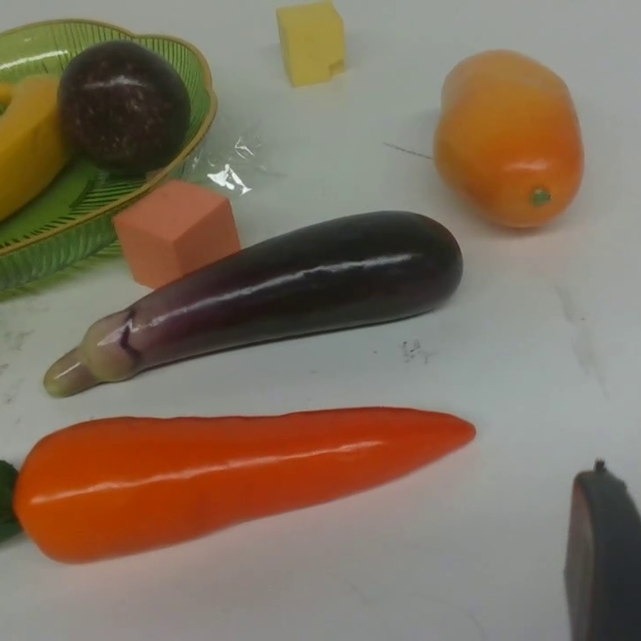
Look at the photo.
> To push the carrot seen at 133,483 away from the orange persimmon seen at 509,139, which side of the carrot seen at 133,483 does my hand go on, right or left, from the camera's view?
right
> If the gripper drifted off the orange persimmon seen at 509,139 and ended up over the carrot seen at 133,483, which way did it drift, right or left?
left
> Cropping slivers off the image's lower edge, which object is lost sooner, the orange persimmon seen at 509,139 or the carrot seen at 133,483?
the carrot
